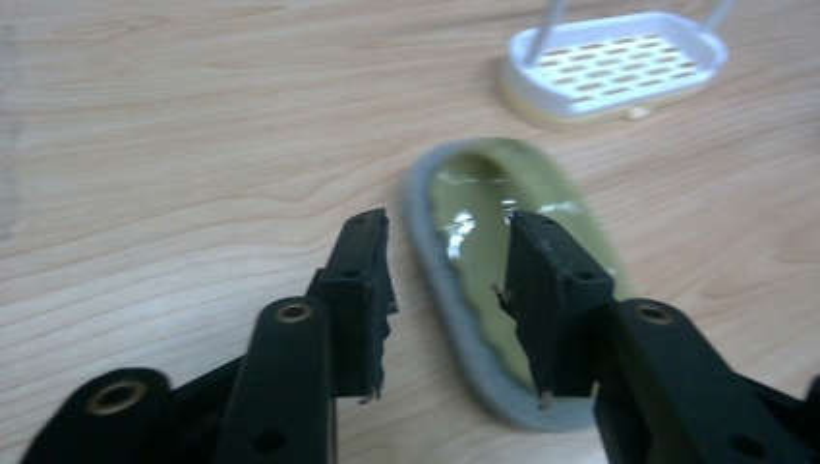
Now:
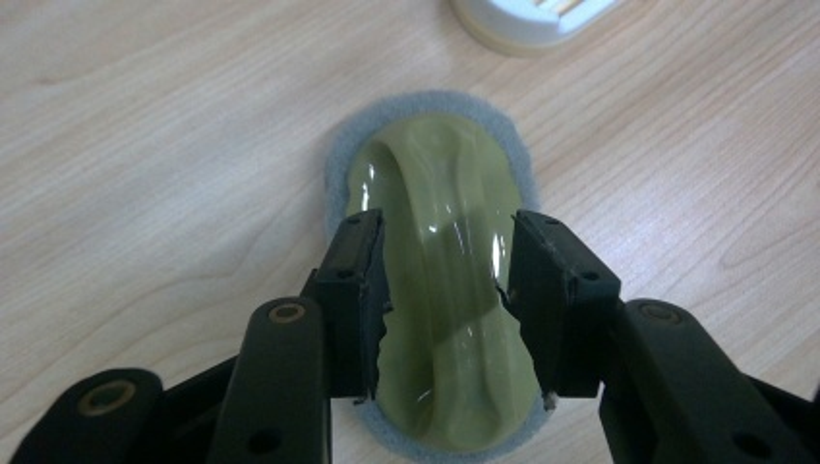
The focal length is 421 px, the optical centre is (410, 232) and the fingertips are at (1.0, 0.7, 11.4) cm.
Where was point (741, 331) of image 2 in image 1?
[730, 354]
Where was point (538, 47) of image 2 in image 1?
[555, 120]
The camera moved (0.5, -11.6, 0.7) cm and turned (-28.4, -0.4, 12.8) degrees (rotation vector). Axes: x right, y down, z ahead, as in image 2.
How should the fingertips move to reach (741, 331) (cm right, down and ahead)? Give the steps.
Same point in image 1: (730, 354)
Lens distortion: small
With the camera's turn undone = (730, 354) rotated by (28.4, 0.4, -12.8) degrees = (738, 65)
Parallax in y = 65 - 331 = -266 px
Pixels from centre = 65 - 232 = -167 px
Depth = (focal length * move down - pixels from centre * move ahead) / parallax = (421 * (-11.6) - (-167) * 0.7) / (-266) = (-4883.6 - (-116.9)) / (-266) = -4766.7 / (-266) = 17.9 cm
Right of the camera ≈ 14.3 cm
Down from the camera ≈ 4.3 cm
Offset = (right, down, depth) - fingertips = (14.3, 4.3, 17.9) - (1.0, 0.7, 11.4) = (13.3, 3.6, 6.5) cm
Between the fingers? no
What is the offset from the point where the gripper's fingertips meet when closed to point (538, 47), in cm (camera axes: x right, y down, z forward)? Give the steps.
Same point in image 1: (555, 120)
Lens distortion: small
With the camera's turn undone = (555, 120) rotated by (28.4, 0.4, -12.8) degrees = (543, -211)
Parallax in y = -211 - 47 = -258 px
Pixels from centre = -211 - 232 = -443 px
Depth = (focal length * move down - pixels from centre * move ahead) / parallax = (421 * (-11.6) - (-443) * 0.7) / (-258) = (-4883.6 - (-310.1)) / (-258) = -4573.5 / (-258) = 17.7 cm
Right of the camera = (x - centre x) * depth / focal length = (538 - 410) * 17.7 / 421 = 5.4 cm
Down from the camera = (y - centre y) * depth / focal length = (47 - 232) * 17.7 / 421 = -7.8 cm
Offset = (right, down, depth) - fingertips = (5.4, -7.8, 17.7) - (1.0, 0.7, 11.4) = (4.4, -8.5, 6.3) cm
Between the fingers? no
